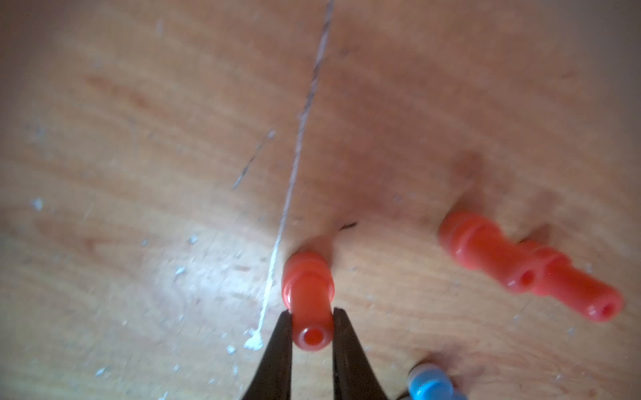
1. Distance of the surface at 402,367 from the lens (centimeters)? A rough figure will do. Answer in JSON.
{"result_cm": 15}
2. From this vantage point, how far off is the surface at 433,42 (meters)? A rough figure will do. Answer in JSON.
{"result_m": 0.10}
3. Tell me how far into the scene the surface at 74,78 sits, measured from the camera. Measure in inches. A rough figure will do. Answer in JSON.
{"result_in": 3}
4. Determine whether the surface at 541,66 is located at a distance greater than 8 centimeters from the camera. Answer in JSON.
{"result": true}
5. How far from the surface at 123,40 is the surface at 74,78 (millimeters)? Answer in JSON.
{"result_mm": 24}
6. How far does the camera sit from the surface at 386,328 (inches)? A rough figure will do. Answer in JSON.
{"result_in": 5}
